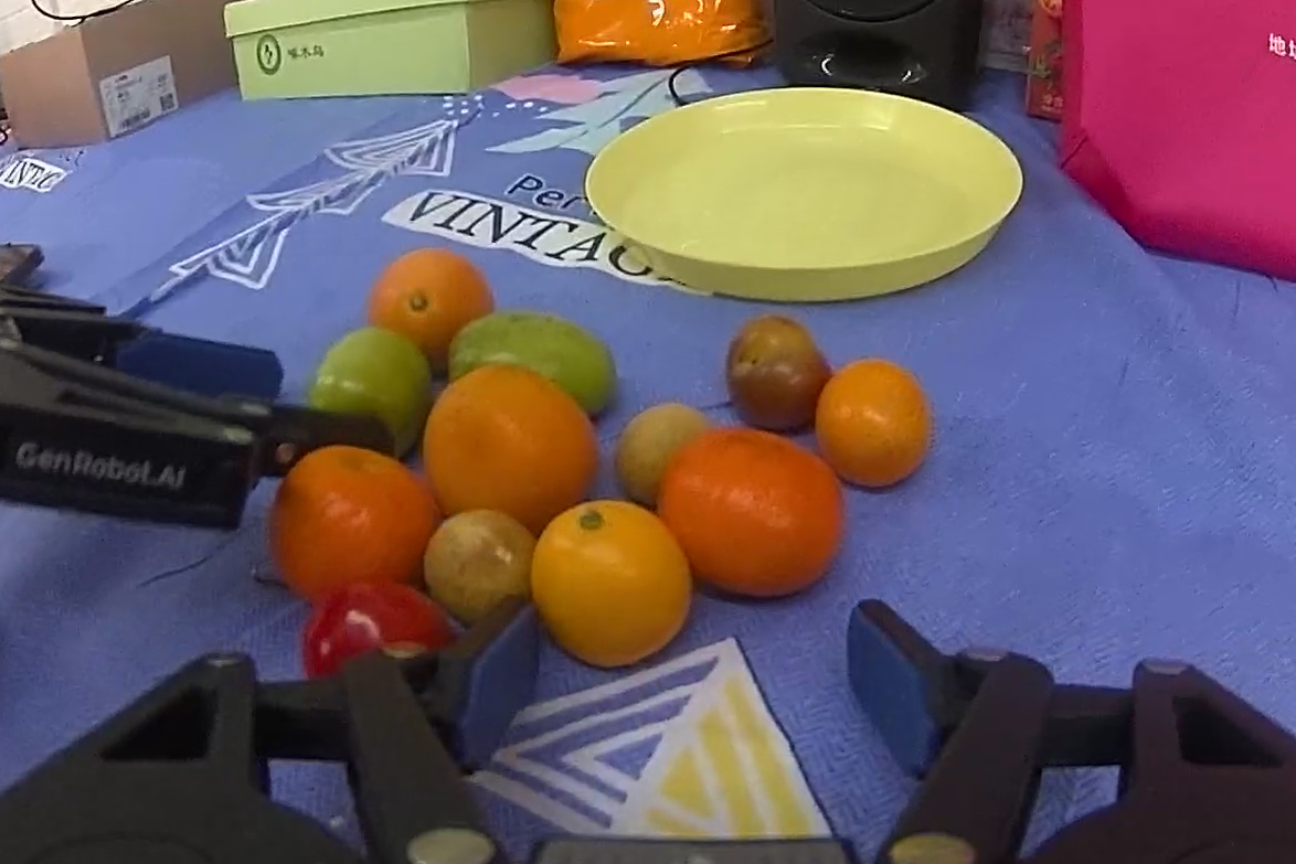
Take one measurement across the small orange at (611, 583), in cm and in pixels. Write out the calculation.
Actual span ≈ 3.6 cm
Endpoints: (574, 508), (648, 657)
Span in pixels = √((648 - 574)² + (657 - 508)²) = 166 px
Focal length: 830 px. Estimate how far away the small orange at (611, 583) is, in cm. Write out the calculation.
Depth = focal length · actual span / span in pixels = 830 · 3.6 / 166 = 18.0 cm
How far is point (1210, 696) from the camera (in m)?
0.075
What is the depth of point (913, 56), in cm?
45.8
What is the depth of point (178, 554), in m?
0.213
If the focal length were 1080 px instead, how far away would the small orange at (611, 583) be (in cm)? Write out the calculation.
Depth = focal length · actual span / span in pixels = 1080 · 3.6 / 166 = 23.4 cm
